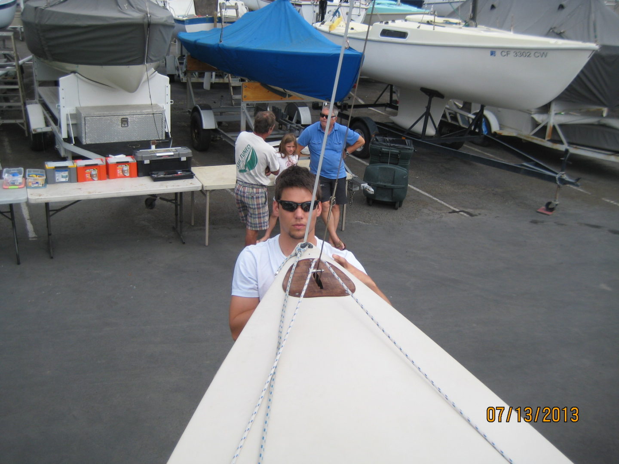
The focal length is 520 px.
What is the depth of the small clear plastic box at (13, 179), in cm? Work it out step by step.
Edge pixels: (2, 178), (24, 178)
Actual size ≈ 22.7 cm
Apparent size = 24 - 2 = 22 px
Depth = focal length * actual size / apparent size = 520 * 22.7 / 22 = 536.5 cm
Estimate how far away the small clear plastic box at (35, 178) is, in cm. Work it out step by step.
Edge pixels: (25, 178), (46, 178)
Actual size ≈ 21.6 cm
Apparent size = 46 - 25 = 21 px
Depth = focal length * actual size / apparent size = 520 * 21.6 / 21 = 534.9 cm
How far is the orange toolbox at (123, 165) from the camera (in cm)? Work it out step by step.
Edge pixels: (106, 166), (137, 166)
Actual size ≈ 35.4 cm
Apparent size = 137 - 106 = 31 px
Depth = focal length * actual size / apparent size = 520 * 35.4 / 31 = 593.8 cm
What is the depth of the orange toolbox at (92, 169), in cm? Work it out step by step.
Edge pixels: (76, 170), (106, 170)
Actual size ≈ 34.2 cm
Apparent size = 106 - 76 = 30 px
Depth = focal length * actual size / apparent size = 520 * 34.2 / 30 = 592.8 cm
